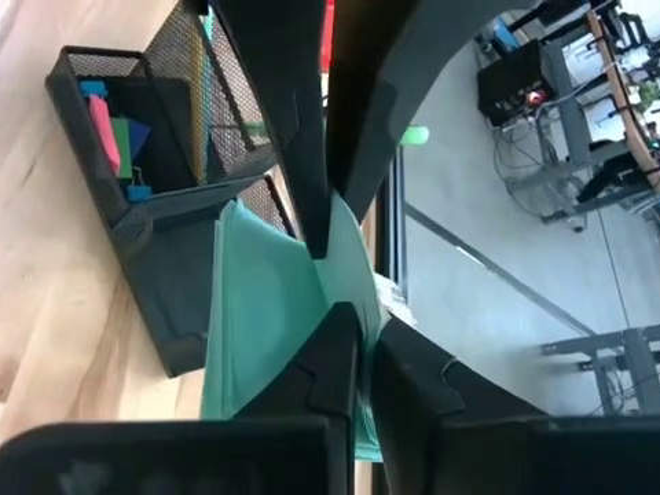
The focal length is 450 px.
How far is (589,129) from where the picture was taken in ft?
10.003

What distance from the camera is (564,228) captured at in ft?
12.469

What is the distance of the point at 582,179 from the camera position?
342.2 cm

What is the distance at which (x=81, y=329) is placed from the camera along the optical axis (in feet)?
0.823

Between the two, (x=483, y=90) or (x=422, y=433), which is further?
(x=483, y=90)

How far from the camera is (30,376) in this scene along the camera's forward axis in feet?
0.746

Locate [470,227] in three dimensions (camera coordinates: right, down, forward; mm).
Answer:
(807, -115, 2572)

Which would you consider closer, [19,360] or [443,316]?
[19,360]

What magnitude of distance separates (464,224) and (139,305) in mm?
2422

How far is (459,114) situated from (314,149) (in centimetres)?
312.7

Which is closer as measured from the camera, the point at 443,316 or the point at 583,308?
the point at 443,316

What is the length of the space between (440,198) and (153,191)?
2.248m

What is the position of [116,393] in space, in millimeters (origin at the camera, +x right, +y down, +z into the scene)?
(-122, 84, 254)

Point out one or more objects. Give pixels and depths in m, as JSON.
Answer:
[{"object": "organizer", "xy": [151, 206], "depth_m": 0.258}, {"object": "green sheet", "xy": [267, 303], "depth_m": 0.112}]

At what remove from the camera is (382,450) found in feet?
0.295

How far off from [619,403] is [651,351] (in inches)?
13.84

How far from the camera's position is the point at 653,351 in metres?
2.502

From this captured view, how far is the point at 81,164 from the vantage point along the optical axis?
275 millimetres
